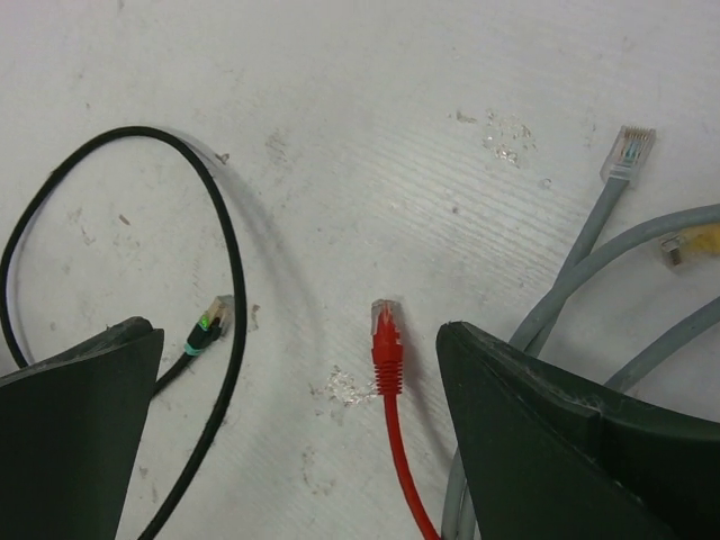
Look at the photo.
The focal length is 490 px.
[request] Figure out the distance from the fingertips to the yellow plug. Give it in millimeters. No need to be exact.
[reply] Around 151 mm, I'd say.
